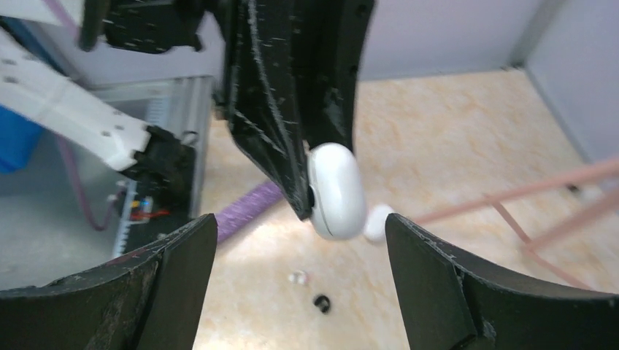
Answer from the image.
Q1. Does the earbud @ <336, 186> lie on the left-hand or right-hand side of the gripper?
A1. right

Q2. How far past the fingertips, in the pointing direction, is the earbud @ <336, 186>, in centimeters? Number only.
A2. 2.1

